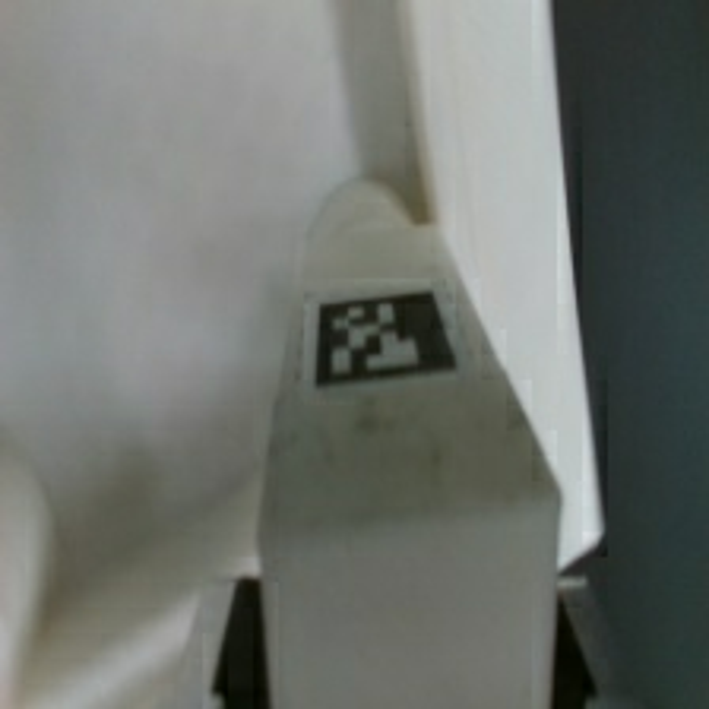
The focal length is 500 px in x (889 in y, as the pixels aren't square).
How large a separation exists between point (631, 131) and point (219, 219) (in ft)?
0.37

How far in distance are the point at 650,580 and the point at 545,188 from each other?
106mm

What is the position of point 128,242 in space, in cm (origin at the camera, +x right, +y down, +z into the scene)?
(-6.1, -1.6, 13.3)

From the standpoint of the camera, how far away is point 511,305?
0.12m

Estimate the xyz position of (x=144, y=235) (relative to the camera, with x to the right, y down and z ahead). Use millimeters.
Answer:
(-57, -17, 133)

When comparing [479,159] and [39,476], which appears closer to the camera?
[479,159]

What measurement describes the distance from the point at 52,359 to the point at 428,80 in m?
0.11

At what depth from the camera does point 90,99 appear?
125mm

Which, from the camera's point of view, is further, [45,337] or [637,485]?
[637,485]

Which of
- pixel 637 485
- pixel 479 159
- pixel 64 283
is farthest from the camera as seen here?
pixel 637 485

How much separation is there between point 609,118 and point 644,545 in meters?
0.08

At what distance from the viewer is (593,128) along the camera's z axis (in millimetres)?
138

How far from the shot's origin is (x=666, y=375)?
156 millimetres

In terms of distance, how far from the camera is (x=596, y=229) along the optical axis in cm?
14.4

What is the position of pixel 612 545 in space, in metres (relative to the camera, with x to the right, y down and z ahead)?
(0.085, 0.037, 0.168)

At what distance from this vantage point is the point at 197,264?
13.6 centimetres

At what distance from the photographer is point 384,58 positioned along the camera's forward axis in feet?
0.42

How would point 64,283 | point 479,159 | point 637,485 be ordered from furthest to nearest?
point 637,485, point 64,283, point 479,159

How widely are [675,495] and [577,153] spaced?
0.254 ft

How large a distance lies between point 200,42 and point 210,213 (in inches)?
0.95

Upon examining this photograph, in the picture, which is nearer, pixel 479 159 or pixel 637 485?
pixel 479 159

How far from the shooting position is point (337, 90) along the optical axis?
12.9 cm

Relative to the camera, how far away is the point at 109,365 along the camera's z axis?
5.50 inches
